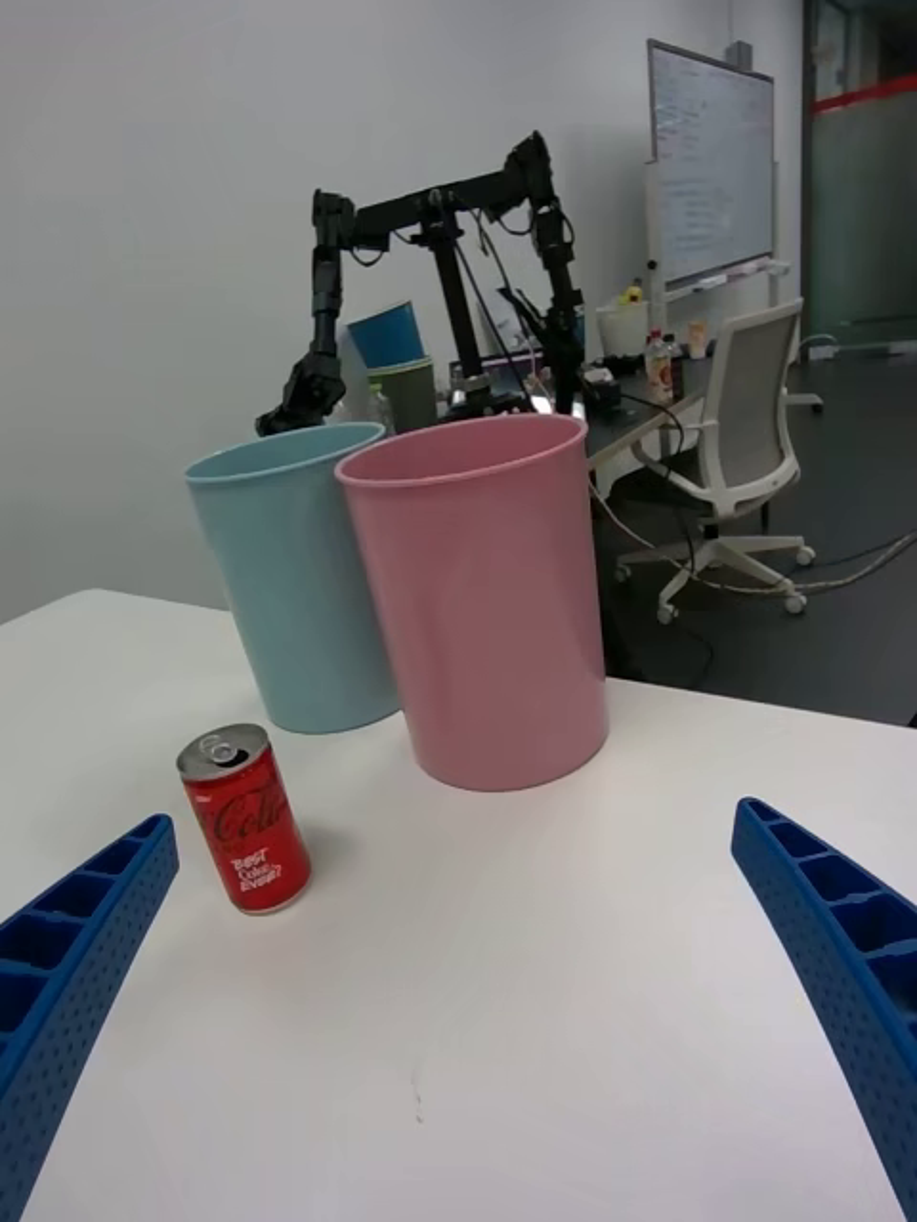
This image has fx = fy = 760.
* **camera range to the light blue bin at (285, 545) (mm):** 548
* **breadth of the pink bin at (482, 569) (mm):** 143
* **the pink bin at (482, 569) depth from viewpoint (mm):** 440
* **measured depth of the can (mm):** 409
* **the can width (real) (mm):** 48
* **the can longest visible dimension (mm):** 111
